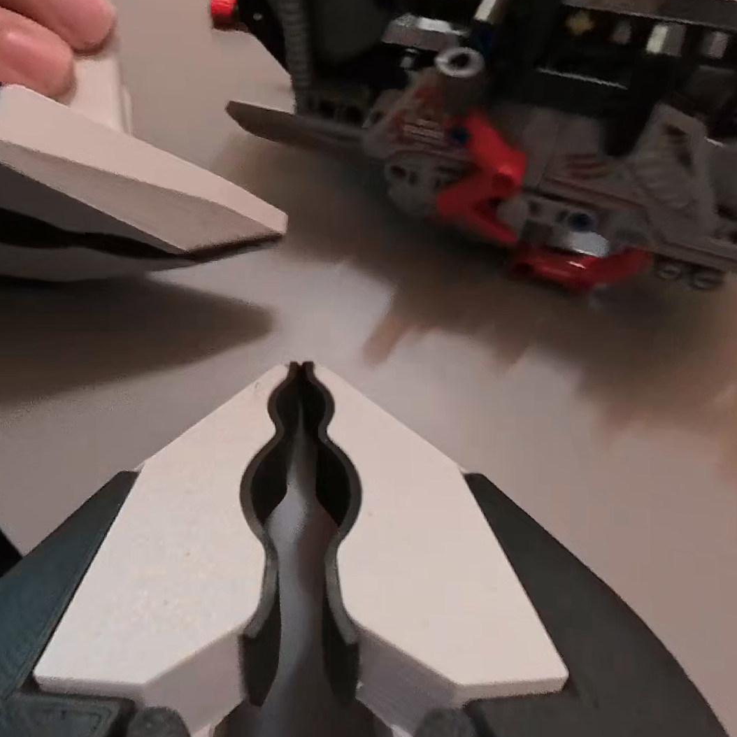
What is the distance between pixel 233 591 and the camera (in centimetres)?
7.0

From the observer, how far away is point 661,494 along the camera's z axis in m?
0.158

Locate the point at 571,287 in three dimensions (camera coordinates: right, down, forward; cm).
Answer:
(5.8, -2.3, 17.9)

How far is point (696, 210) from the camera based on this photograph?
13.7 cm

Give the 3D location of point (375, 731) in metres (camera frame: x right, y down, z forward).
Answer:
(0.001, 0.085, 0.126)

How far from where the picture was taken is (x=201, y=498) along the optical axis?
85 millimetres

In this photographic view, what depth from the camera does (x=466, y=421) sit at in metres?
0.161

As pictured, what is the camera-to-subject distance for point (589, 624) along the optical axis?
0.235ft

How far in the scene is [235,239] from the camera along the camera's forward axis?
13.6 cm

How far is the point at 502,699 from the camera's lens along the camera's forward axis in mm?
62

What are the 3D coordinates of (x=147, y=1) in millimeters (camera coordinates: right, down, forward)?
(-84, -136, 214)

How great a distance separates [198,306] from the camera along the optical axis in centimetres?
16.5
